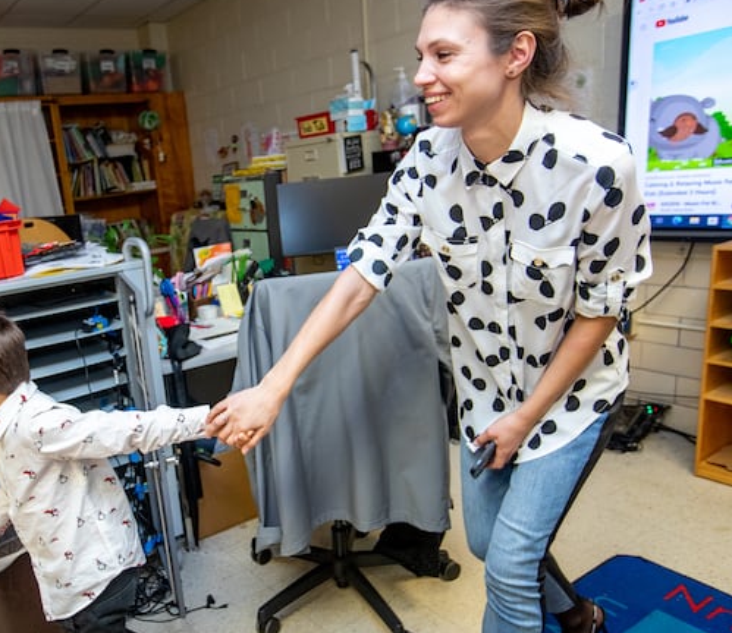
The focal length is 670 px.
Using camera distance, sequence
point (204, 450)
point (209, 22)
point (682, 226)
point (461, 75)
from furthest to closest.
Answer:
point (209, 22) > point (682, 226) > point (204, 450) > point (461, 75)

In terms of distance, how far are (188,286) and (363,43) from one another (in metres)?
2.18

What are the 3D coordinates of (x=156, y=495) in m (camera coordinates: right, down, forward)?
(-0.59, 0.51, 1.85)

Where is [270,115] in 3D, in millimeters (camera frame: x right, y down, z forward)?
(-684, -1441, 4813)

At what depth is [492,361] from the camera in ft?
4.46

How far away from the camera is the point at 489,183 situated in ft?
4.11

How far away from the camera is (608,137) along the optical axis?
1.18 metres

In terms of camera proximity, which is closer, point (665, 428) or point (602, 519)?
point (602, 519)

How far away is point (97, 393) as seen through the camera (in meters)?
2.04

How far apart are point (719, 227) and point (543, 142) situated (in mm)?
1757

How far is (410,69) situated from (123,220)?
3279 millimetres

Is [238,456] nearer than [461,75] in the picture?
No

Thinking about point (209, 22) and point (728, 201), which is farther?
point (209, 22)

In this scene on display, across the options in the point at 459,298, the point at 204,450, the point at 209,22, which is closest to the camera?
the point at 459,298

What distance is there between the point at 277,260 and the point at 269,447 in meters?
1.36

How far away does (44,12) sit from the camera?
510cm

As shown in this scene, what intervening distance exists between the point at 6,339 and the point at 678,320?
8.45 feet

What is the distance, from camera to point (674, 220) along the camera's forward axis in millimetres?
2727

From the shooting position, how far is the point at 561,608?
5.06 ft

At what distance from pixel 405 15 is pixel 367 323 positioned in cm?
261

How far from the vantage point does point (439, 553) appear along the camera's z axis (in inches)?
80.2

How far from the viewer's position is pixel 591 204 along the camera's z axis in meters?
1.16

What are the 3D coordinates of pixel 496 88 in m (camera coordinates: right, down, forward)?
(0.22, -0.39, 1.15)
